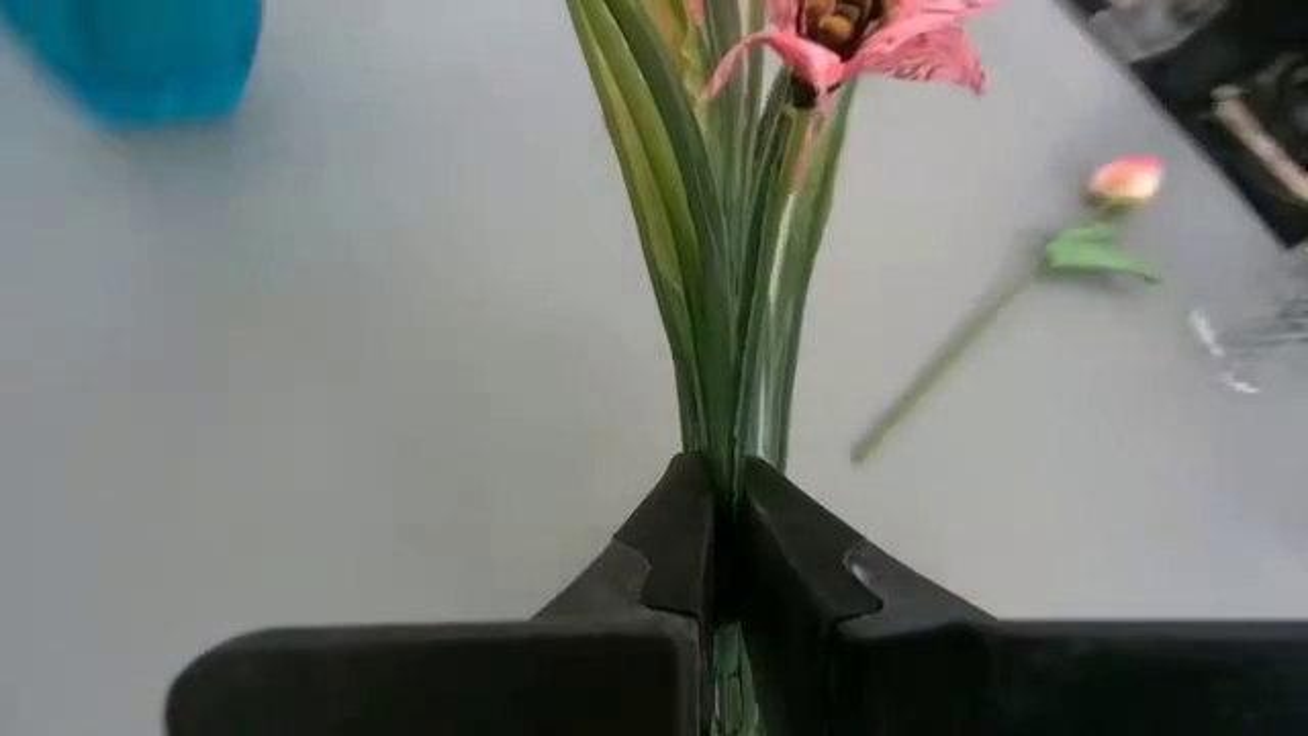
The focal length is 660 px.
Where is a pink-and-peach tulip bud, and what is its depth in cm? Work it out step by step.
Position in the image: (1129, 180)
Edge pixels: (1090, 181), (1161, 181)
Size in the image = 1161 - 1090 = 71 px
Physical size ~ 4.3 cm
Depth = focal length * physical size / size in the image = 660 * 4.3 / 71 = 40.0 cm
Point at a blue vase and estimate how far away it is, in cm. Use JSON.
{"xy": [152, 58], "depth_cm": 19.0}
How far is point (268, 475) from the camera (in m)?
0.183
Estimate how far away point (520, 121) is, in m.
0.270
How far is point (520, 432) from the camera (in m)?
0.215
